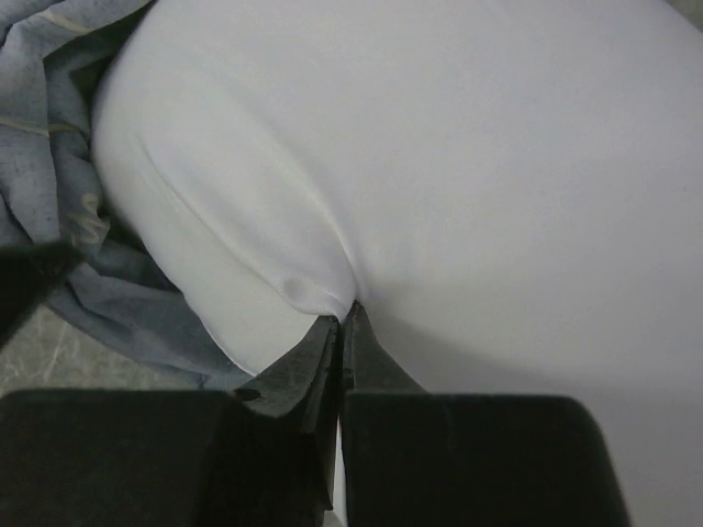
The front-to-back separation from the spot at 620,206 back to the spot at 103,302 is 6 centimetres.
As far as I can tell, the pillow at 494,165 is 16 centimetres from the camera.
The distance between the camera and the spot at 602,135 comes out to 15 centimetres.
The distance from the camera to the spot at 458,154 is 16 centimetres.
Straight-line distance, the pillow at 494,165 to the spot at 271,115: 9 centimetres.
Seen from the camera, the spot at 426,255 lies at a depth of 16 centimetres.
